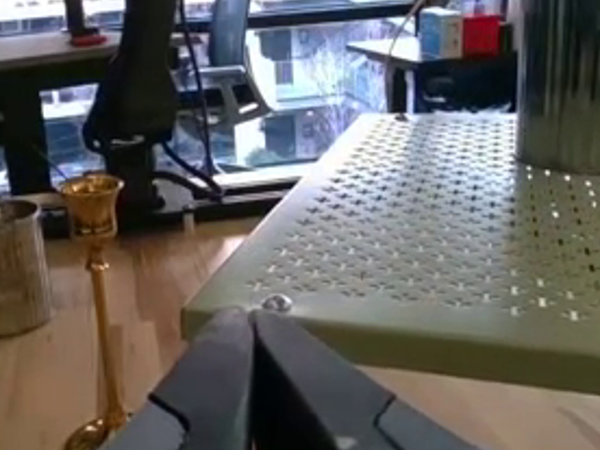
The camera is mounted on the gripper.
Q1. Please report how much more distance separates the camera from pixel (279, 53) than from pixel (475, 259). I need it in centimetres. No need to be exact.
A1. 323

Q2. Please report how much more distance separates the camera from pixel (409, 272) than from pixel (368, 414). I need it in centimetres. No need to be exact.
A2. 18

Q3. Please report how much more distance separates the camera from pixel (429, 125) than from pixel (457, 198). I need it in centimetres. No need to be exact.
A3. 15

Q4. need distance pixel (475, 259) to pixel (429, 125)
I need it in centimetres. No need to be exact.
A4. 23

Q5. Compute the depth of pixel (583, 440) in camera coordinates. I need it in centimetres. No need to be exact.
A5. 41

